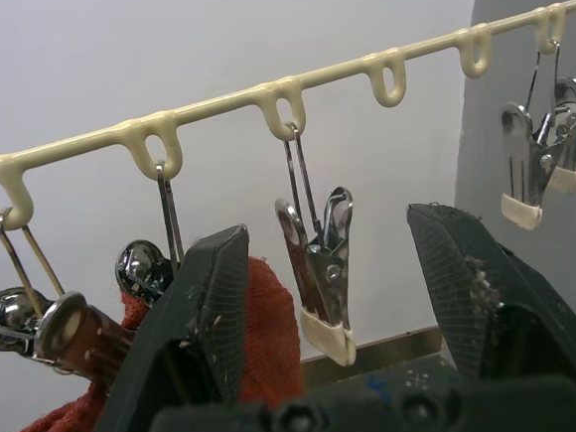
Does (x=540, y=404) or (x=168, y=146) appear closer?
(x=540, y=404)

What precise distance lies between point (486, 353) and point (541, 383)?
0.58 inches

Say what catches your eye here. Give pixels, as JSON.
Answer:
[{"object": "empty metal clip", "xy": [320, 269]}, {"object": "red fabric", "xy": [265, 318]}]

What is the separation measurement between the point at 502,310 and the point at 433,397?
0.067ft

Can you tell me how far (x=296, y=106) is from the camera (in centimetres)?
17.8

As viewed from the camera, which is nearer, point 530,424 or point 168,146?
point 530,424

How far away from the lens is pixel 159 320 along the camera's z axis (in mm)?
70

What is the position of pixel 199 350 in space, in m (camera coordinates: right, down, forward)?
(-0.015, 0.022, 0.066)

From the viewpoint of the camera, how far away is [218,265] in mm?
82

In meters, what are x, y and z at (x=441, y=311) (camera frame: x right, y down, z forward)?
(0.034, 0.021, 0.085)

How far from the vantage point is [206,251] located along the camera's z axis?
0.09 m

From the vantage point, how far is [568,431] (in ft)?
0.15

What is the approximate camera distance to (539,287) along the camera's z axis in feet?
0.21

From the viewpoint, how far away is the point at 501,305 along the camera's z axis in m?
0.06

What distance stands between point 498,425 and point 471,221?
44 mm

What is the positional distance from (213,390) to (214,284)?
1.9cm

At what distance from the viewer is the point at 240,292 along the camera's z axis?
92mm
